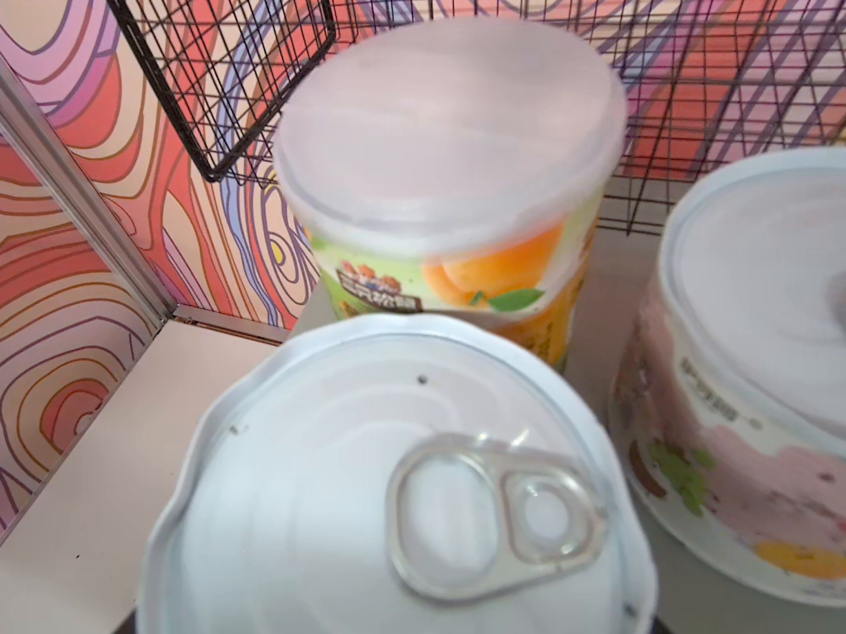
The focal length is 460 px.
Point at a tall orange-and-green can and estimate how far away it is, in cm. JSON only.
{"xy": [451, 180], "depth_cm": 8.6}
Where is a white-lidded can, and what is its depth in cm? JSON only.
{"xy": [391, 538], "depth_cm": 7.2}
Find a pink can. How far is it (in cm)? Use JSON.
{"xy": [820, 429], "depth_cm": 7.1}
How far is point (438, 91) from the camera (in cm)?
10.2
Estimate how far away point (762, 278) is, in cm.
9.0
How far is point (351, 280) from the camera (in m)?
0.103
